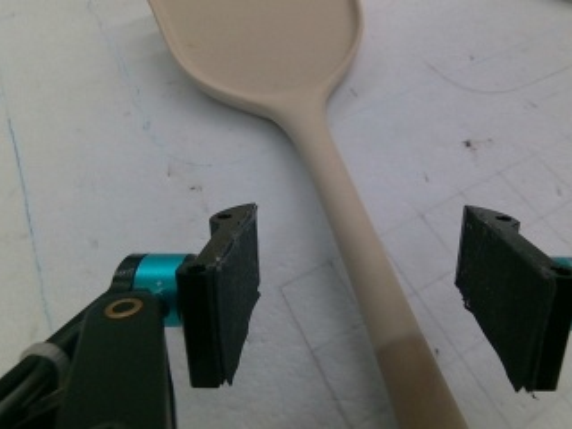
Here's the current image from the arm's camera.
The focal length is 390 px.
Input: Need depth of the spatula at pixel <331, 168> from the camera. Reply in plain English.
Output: Relative to the camera, the spatula at pixel <331, 168> sits at a depth of 5.6 in.
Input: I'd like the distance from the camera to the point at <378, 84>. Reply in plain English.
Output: From the viewpoint of this photo, the point at <378, 84> is 7.2 in away.
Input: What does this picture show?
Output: A beige spatula lies on a marked, whitish surface, with its handle running between the two black jaws of a gripper.
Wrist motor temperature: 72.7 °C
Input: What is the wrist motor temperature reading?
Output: The wrist motor temperature is 72.7 °C.
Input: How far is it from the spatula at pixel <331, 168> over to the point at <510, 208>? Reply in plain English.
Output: A straight line from the spatula at pixel <331, 168> to the point at <510, 208> would be 2.8 in long.
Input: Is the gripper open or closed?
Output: The gripper is open.
